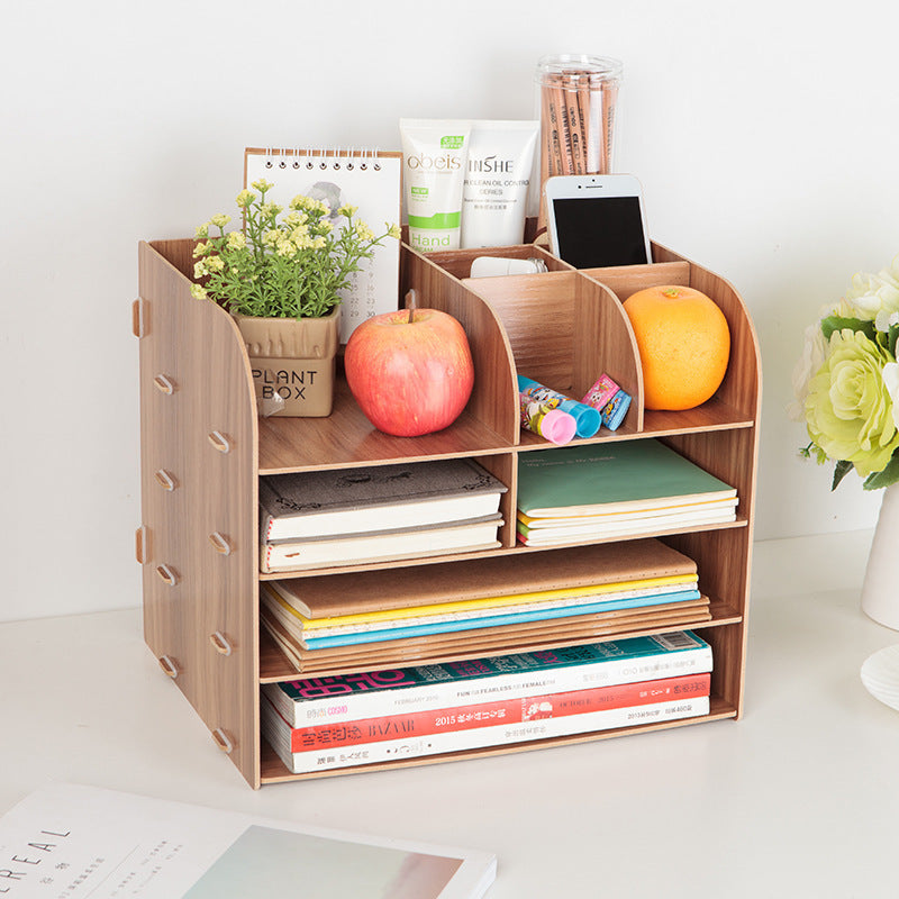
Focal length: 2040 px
Can I get the width of the orange fruit in cm? Just the number.
Answer:
8
Give your best guess for how wide the red apple is. Answer in cm. Just the number.
Answer:
8
Verify: width of the white cosmetic tube at 434,180 > 9 centimetres? (Y/N)
Answer:
N
Grasp planning: width of the clear pencil holder in cm? Just the number.
Answer:
5
How far does the camera sit from the white cosmetic tube at 434,180 in cm? Just the number.
Answer:
142
width check, the wooden desk organizer vs 60 centimetres: is it wider
(Y/N)
Answer:
N
